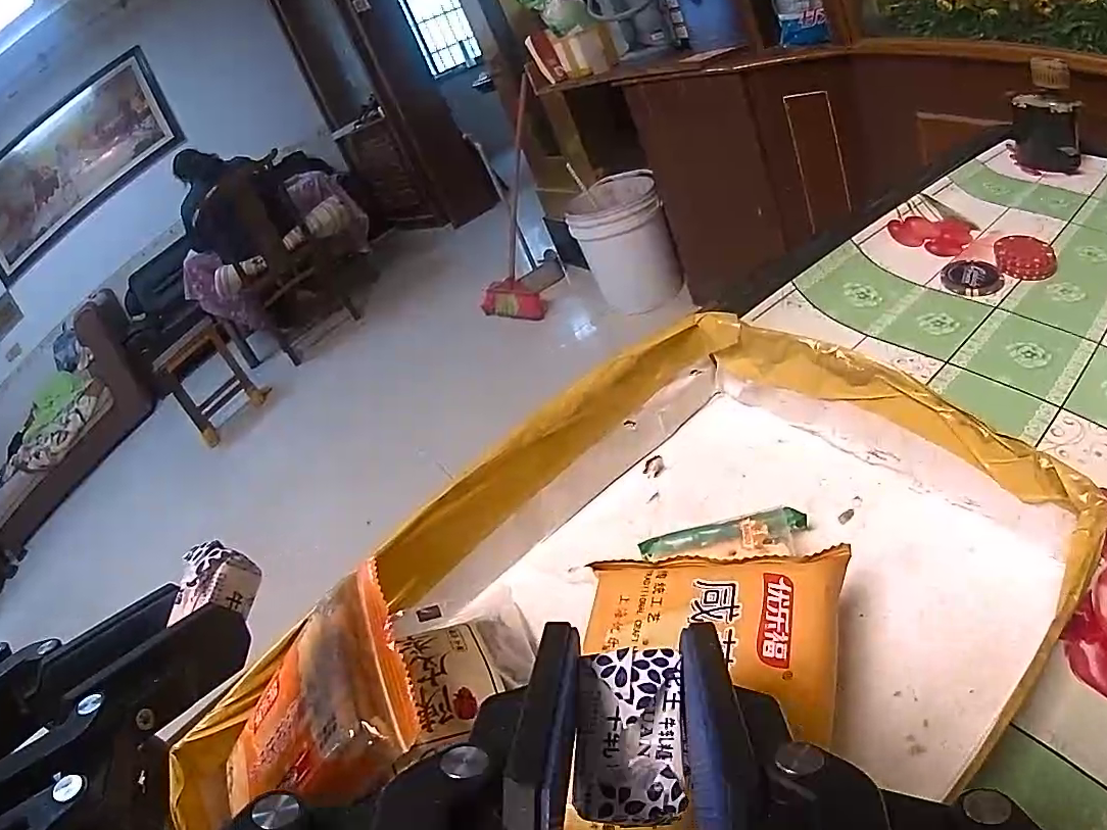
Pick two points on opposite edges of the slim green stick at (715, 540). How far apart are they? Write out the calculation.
Real size ≈ 5.9 cm
Edges: (641, 556), (808, 521)
Size in pixels = √((808 − 641)² + (556 − 521)²) = 171 px
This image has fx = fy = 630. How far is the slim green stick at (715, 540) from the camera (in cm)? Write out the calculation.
Depth = focal length × real size / size in pixels = 630 × 5.9 / 171 = 21.7 cm
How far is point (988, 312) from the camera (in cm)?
27.2
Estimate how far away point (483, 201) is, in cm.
345.4
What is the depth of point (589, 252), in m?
1.83
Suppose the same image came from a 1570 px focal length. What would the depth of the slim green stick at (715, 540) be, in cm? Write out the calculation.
Depth = focal length × real size / size in pixels = 1570 × 5.9 / 171 = 54.2 cm
